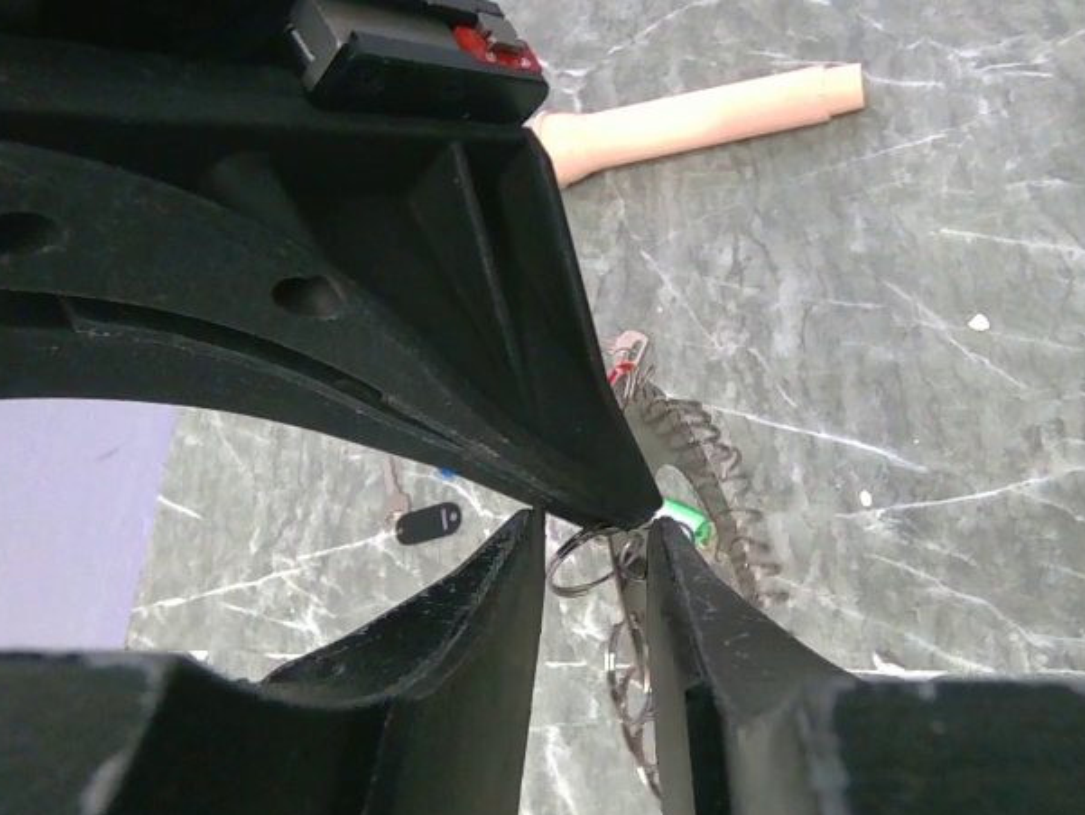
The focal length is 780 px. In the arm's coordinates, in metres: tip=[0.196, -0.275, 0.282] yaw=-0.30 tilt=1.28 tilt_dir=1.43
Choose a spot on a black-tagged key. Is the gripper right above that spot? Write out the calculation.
Black-tagged key: at (428, 523)
Going straight down, the gripper lands at: (596, 529)
Gap right in the picture ≈ -0.268 m
Gap up in the picture ≈ 0.088 m
Picture right, in the arm's axes = (cos(yaw), sin(yaw)) = (cos(-0.30), sin(-0.30)) = (0.955, -0.296)
Picture up, in the arm's axes = (-sin(yaw), cos(yaw)) = (0.296, 0.955)
Move = gap right × picture right + gap up × picture up = -0.268 × (0.955, -0.296) + 0.088 × (0.296, 0.955) = (-0.230, 0.163) m
Goal = tip + move = (0.196, -0.275) + (-0.230, 0.163) = (-0.034, -0.112) m
Length of the move = √((-0.230)² + 0.163²) = 0.282 m
Lined up (within 0.02 m)? 0.282 ≥ 0.02, so no
